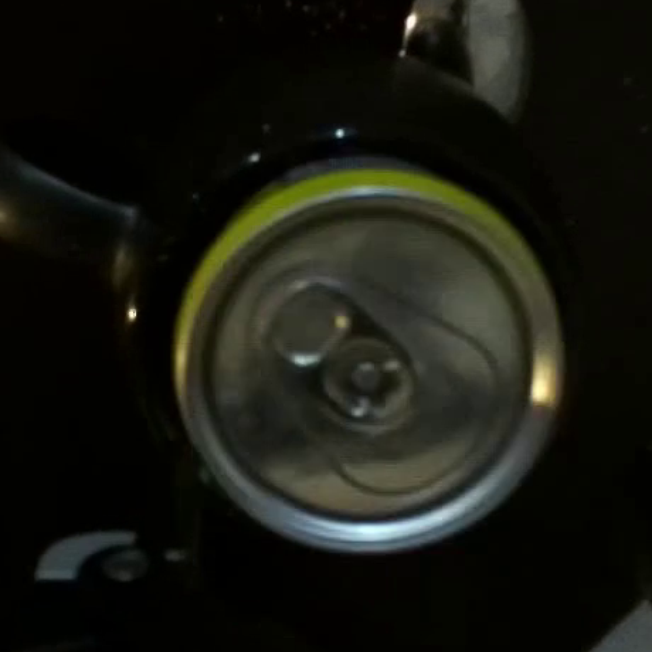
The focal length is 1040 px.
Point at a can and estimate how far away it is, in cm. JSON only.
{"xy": [369, 357], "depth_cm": 19.7}
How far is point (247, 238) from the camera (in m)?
0.18
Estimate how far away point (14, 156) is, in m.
0.22
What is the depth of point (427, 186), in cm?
18.5
